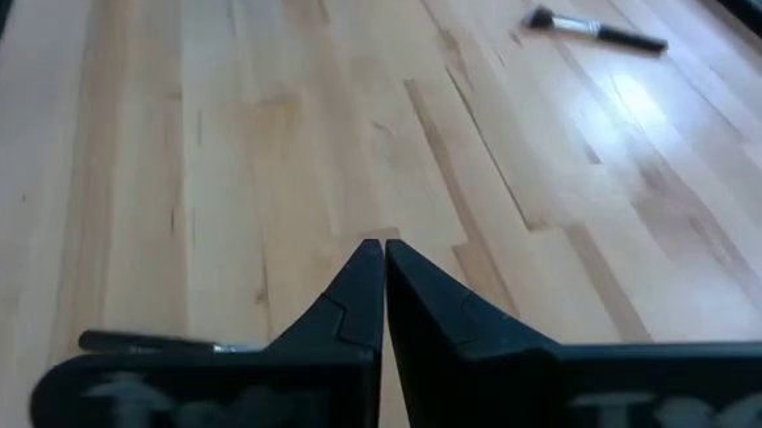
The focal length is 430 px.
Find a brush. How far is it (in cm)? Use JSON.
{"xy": [540, 20], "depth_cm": 42.2}
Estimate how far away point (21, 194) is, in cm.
27.0
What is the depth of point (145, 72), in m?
0.339
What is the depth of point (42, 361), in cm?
21.8
